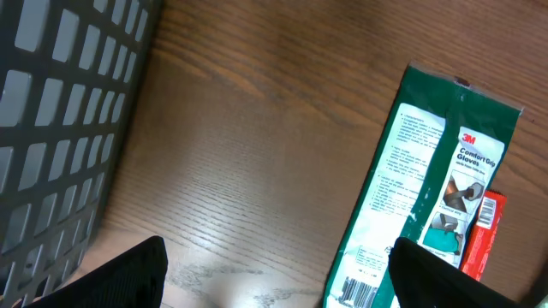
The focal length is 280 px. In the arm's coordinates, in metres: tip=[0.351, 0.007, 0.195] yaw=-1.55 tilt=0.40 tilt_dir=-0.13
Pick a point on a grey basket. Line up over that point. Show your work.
Grey basket: pixel (74, 42)
Where the gripper would land: (263, 173)
Gap right in the image ≈ -0.106 m
Gap up in the image ≈ 0.090 m
Image right, in the arm's axes = (cos(yaw), sin(yaw)) = (cos(-1.55), sin(-1.55)) = (0.021, -1.000)
Image up, in the arm's axes = (-sin(yaw), cos(yaw)) = (1.000, 0.021)
Move = gap right × image right + gap up × image up = -0.106 × (0.021, -1.000) + 0.090 × (1.000, 0.021) = (0.088, 0.108) m
Target = tip + move = (0.351, 0.007) + (0.088, 0.108) = (0.439, 0.115) m
Length of the move = √(0.088² + 0.108²) = 0.139 m
Already lined up (within 0.02 m)? 0.139 ≥ 0.02, so no
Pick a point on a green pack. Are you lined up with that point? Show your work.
Green pack: pixel (449, 127)
Where the gripper would land: (263, 173)
Gap right in the image ≈ 0.196 m
Gap up in the image ≈ 0.050 m
Image right, in the arm's axes = (cos(yaw), sin(yaw)) = (cos(-1.55), sin(-1.55)) = (0.021, -1.000)
Image up, in the arm's axes = (-sin(yaw), cos(yaw)) = (1.000, 0.021)
Move = gap right × image right + gap up × image up = 0.196 × (0.021, -1.000) + 0.050 × (1.000, 0.021) = (0.054, -0.195) m
Target = tip + move = (0.351, 0.007) + (0.054, -0.195) = (0.405, -0.188) m
Length of the move = √(0.054² + (-0.195)²) = 0.202 m
Lined up (within 0.02 m)? 0.202 ≥ 0.02, so no
